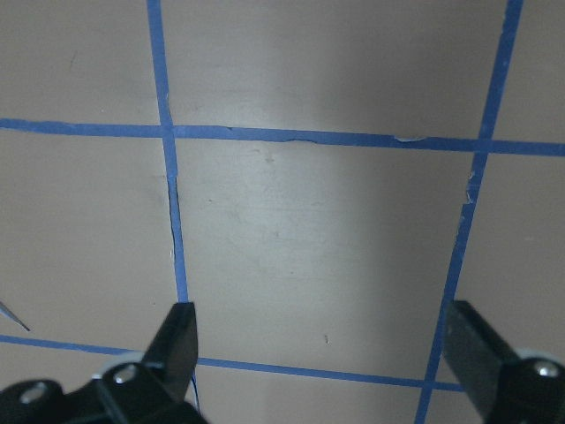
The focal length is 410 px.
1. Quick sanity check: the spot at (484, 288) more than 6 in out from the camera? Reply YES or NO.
YES
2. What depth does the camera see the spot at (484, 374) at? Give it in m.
0.113 m
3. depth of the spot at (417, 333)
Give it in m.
0.375 m
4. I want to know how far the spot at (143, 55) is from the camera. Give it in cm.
30.3 cm
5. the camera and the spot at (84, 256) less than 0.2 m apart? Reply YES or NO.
NO
